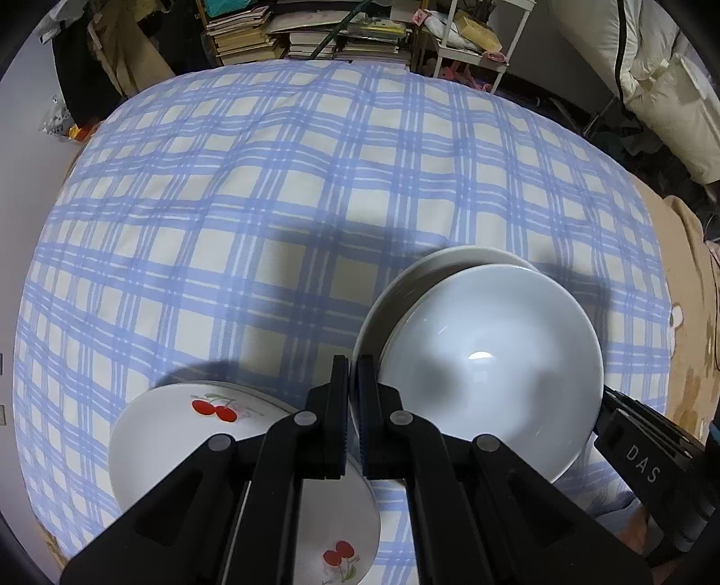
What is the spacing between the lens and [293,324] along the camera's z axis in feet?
0.551

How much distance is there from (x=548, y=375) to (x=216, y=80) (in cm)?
43.0

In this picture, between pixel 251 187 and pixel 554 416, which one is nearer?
pixel 554 416

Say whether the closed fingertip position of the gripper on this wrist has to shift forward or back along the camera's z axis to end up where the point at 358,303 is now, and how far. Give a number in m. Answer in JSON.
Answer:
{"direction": "forward", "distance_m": 0.041}

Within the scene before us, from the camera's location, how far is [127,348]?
0.158 metres

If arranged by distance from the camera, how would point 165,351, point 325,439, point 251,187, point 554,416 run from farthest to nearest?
point 251,187 → point 165,351 → point 554,416 → point 325,439

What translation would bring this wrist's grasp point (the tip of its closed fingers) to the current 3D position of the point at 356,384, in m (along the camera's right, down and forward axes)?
(0.000, 0.004, -0.018)

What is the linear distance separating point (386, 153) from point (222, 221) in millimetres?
138

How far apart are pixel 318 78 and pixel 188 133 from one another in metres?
0.149

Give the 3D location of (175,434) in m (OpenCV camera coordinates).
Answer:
(-0.116, 0.091, 0.133)

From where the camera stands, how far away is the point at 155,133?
0.214 m

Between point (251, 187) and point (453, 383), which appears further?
point (251, 187)

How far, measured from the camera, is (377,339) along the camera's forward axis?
0.125 meters

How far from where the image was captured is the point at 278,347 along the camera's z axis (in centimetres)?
16.5

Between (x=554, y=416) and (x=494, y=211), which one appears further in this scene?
(x=494, y=211)

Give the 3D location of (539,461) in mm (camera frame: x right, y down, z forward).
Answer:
(94, 86, 100)

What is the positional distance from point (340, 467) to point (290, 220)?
158 mm

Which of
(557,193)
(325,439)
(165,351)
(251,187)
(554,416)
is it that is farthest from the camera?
(557,193)

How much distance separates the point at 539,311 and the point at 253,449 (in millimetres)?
140

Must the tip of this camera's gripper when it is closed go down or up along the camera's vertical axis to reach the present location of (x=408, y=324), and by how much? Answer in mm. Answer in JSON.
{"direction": "up", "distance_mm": 21}

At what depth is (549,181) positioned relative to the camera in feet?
0.684

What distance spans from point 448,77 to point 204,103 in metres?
0.832

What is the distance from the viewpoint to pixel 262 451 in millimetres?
60

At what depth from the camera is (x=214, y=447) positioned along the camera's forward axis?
2.37 inches

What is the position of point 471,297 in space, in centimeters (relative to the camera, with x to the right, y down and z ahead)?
(5.5, 0.2, 12.6)

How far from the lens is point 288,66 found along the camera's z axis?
244 mm

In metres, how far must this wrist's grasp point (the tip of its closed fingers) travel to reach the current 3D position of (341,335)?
0.039
